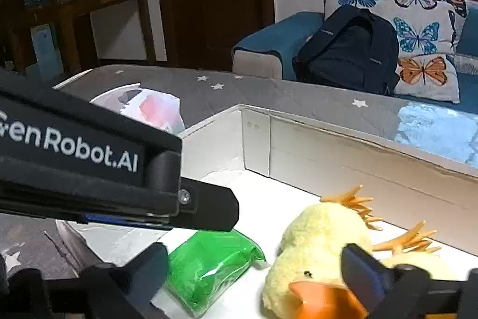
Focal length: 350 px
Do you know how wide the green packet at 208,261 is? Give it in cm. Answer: 4.1 centimeters
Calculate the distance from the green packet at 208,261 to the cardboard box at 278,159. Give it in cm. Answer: 12.5 centimeters
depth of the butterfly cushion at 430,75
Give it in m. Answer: 1.242 meters
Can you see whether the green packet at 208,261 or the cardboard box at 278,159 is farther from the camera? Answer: the cardboard box
